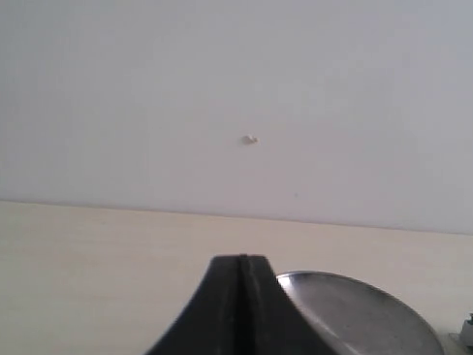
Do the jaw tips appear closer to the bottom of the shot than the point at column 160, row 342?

no

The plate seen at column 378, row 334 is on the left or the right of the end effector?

right

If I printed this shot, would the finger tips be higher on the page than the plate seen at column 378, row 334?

yes

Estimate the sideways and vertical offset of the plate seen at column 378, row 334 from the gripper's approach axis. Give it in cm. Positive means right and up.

(14.7, -27.4)

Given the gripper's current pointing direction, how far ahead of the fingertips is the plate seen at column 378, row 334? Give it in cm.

31.0

